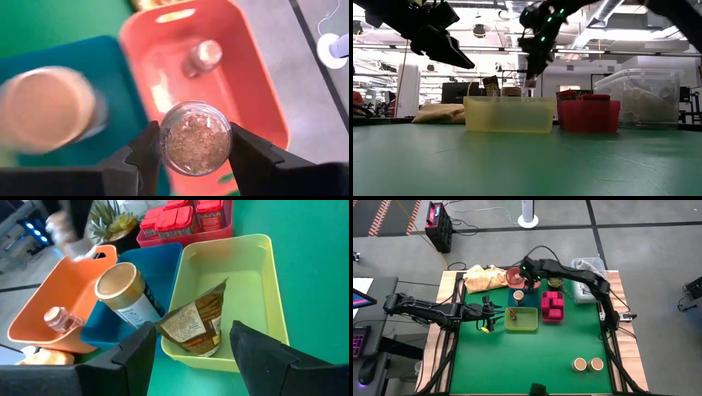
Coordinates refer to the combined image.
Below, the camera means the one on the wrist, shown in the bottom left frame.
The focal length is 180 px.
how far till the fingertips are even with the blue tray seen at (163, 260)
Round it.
0.26 metres.
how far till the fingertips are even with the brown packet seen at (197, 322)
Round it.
0.09 metres.
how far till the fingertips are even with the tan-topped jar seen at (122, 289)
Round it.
0.11 metres.
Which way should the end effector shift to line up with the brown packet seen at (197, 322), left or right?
Right.
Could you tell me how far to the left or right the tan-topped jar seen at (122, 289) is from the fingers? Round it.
Left: 0.08 metres.
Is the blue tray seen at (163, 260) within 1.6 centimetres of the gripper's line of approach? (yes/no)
No.
